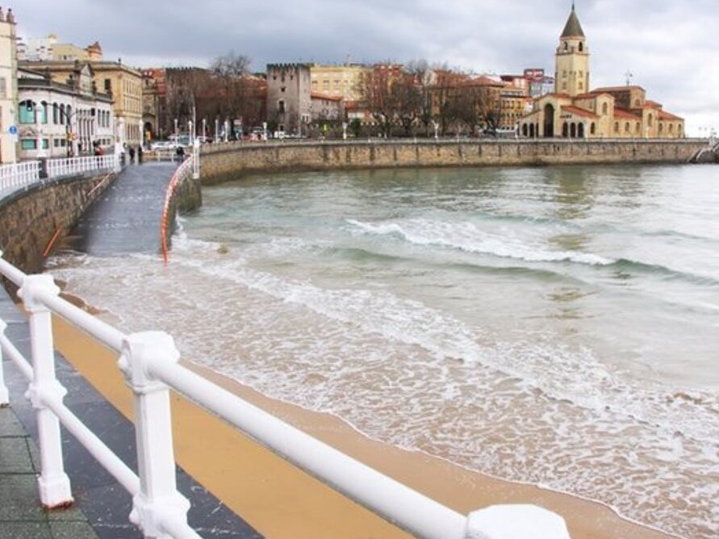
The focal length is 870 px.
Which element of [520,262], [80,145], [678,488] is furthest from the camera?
[80,145]

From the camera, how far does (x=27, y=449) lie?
4849mm

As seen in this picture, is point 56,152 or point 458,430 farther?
point 56,152

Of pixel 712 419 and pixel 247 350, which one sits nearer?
pixel 712 419

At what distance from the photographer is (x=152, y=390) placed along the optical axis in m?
2.58

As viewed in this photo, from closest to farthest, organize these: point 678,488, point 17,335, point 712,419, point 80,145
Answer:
1. point 17,335
2. point 678,488
3. point 712,419
4. point 80,145

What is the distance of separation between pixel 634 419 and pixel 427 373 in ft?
10.1

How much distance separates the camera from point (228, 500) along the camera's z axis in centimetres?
767

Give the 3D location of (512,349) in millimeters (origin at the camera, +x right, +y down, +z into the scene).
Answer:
(2492, 1311, 14180)

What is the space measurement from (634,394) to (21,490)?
9.20m

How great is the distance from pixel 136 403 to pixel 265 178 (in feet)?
252

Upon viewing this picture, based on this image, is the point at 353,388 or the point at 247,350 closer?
the point at 353,388

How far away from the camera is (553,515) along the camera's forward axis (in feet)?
4.58

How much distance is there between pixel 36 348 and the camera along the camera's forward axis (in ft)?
13.2

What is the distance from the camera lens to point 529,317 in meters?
17.1

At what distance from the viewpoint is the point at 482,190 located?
64.1 meters

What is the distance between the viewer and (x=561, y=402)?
11240 mm

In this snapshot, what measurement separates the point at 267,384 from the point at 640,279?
543 inches

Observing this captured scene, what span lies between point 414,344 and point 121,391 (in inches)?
204

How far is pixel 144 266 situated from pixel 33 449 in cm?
1794

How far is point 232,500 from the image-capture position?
7.69 meters

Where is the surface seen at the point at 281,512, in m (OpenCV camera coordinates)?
(-0.67, 2.09, 7.53)

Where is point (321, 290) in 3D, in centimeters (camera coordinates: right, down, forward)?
(-86, 47, 1981)
